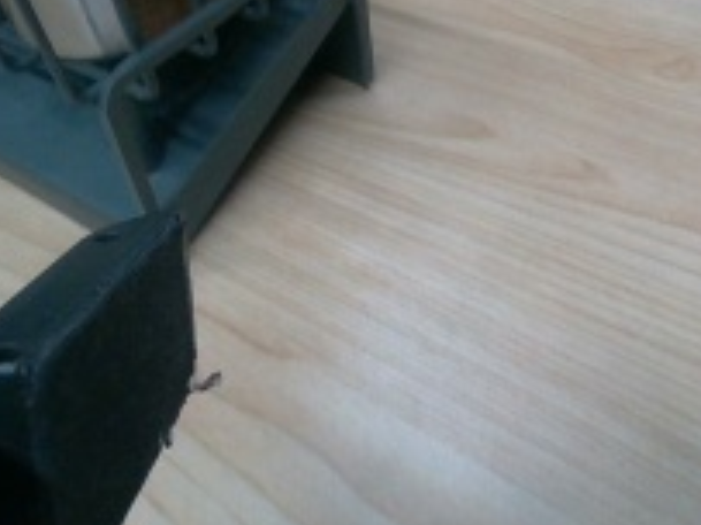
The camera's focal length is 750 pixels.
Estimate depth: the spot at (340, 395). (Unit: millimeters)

175mm

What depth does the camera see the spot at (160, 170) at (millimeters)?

199mm

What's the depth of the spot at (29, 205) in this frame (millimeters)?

231mm

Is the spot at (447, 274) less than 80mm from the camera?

no

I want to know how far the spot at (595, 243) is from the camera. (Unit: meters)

0.193m

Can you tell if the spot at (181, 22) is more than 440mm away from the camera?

no

